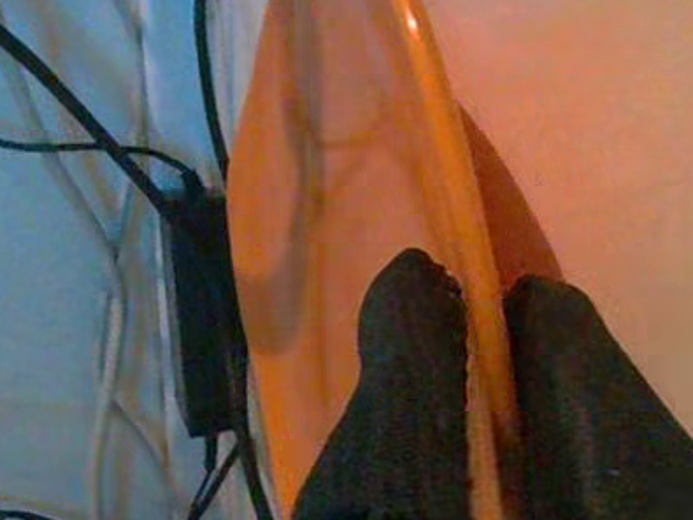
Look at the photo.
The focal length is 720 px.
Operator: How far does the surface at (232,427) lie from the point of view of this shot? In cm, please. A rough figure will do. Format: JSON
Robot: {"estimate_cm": 39}
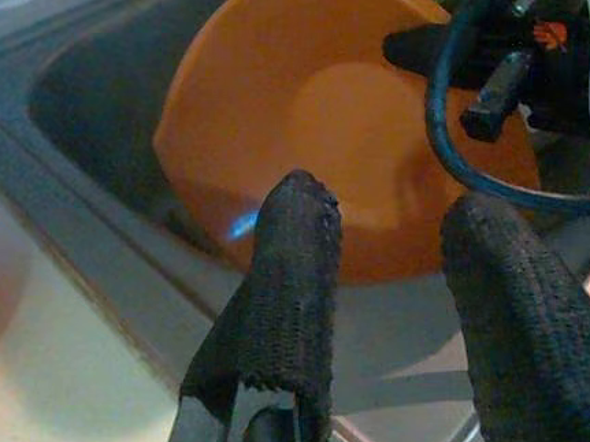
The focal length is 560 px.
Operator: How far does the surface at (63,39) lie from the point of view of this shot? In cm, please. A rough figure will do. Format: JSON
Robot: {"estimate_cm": 38}
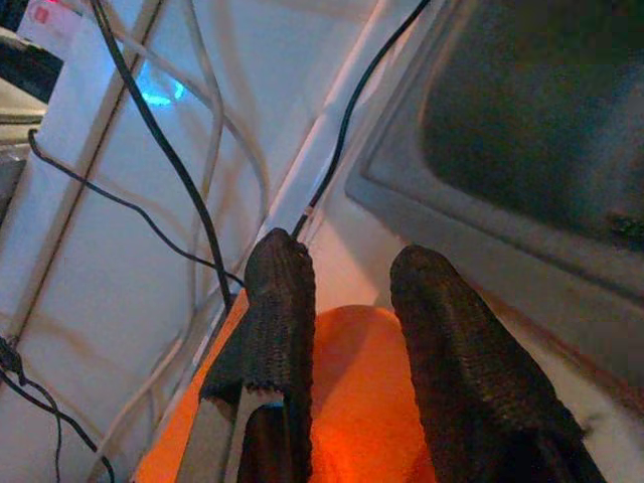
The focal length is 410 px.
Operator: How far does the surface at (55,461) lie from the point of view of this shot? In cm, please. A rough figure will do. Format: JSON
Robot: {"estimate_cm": 42}
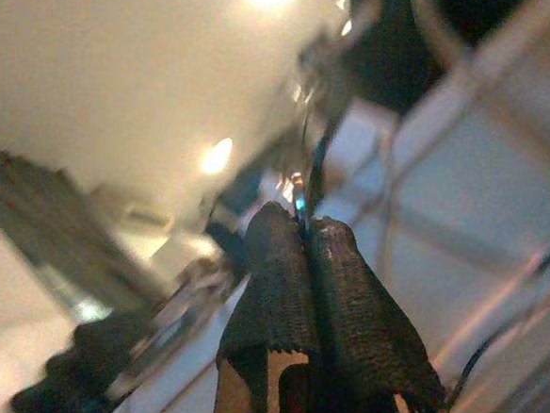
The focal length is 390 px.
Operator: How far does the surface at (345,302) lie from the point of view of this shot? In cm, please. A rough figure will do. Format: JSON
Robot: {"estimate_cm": 6}
